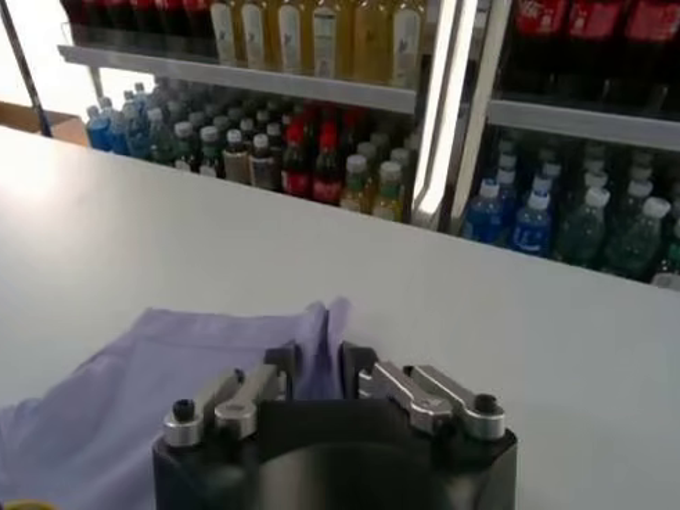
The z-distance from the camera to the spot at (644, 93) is 644 millimeters.
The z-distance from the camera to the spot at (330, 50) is 763 millimeters.
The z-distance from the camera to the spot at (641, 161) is 750 millimeters.
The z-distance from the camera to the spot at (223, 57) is 861 millimeters.
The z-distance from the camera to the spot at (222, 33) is 836 millimeters.
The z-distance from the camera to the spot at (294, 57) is 801 millimeters.
